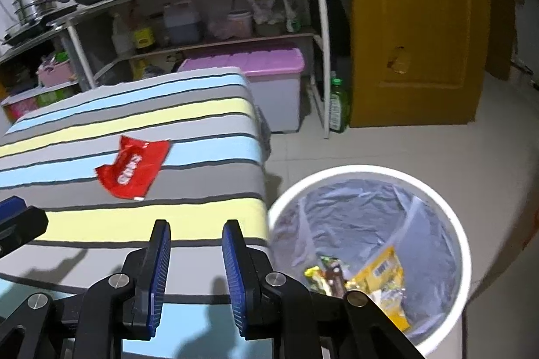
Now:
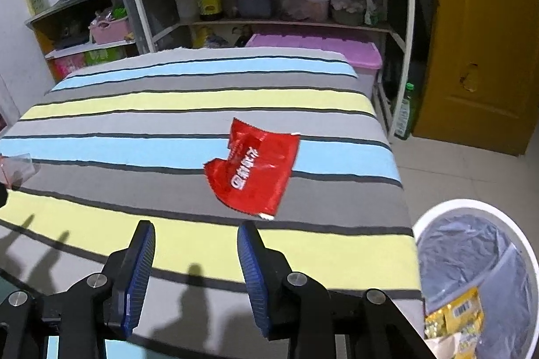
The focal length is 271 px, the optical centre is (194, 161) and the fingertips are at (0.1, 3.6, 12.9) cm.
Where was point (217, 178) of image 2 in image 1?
[106, 178]
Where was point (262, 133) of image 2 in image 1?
[144, 143]
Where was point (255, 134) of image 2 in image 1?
[139, 144]
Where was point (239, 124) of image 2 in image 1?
[127, 140]
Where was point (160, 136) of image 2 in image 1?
[80, 157]
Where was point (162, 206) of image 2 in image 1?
[76, 203]
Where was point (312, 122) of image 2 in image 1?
[188, 128]
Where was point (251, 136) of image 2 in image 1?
[135, 146]
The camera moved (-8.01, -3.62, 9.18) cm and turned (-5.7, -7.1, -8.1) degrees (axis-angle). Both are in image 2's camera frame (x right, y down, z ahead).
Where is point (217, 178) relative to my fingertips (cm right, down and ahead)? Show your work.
In image 1: (106, 178)
Lens distortion: small
Without the rotation = (106, 178) rotated by (5.7, 7.1, 8.1) degrees = (142, 141)
Disparity in x = 142 − 217 = -75 px
Pixels from centre = 142 − 194 = -52 px
Depth = (focal length × move right − pixels from centre × move ahead) / disparity = (271 × (-8.01) − (-52) × 9.18) / (-75) = (-2170.71 − (-477.36)) / (-75) = -1693.35 / (-75) = 22.6 cm
Right of the camera = (x − centre x) × depth / focal length = (217 − 194) × 22.6 / 271 = 1.9 cm
Down from the camera = (y − centre y) × depth / focal length = (178 − 161) × 22.6 / 271 = 1.4 cm
Offset = (right, down, depth) − fingertips = (1.9, 1.4, 22.6) − (0.1, 3.6, 12.9) = (1.8, -2.2, 9.7) cm
Would the fingertips close on that exact spot? no
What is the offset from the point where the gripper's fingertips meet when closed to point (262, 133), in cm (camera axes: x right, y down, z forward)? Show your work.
In image 1: (144, 143)
Lens distortion: small
Without the rotation = (144, 143) rotated by (5.7, 7.1, 8.1) degrees = (183, 112)
Disparity in x = 183 − 262 = -79 px
Pixels from centre = 183 − 194 = -11 px
Depth = (focal length × move right − pixels from centre × move ahead) / disparity = (271 × (-8.01) − (-11) × 9.18) / (-79) = (-2170.71 − (-100.98)) / (-79) = -2069.73 / (-79) = 26.2 cm
Right of the camera ≈ 6.7 cm
Down from the camera ≈ -2.8 cm
Offset = (right, down, depth) − fingertips = (6.7, -2.8, 26.2) − (0.1, 3.6, 12.9) = (6.6, -6.4, 13.3) cm
Would the fingertips close on that exact spot? no
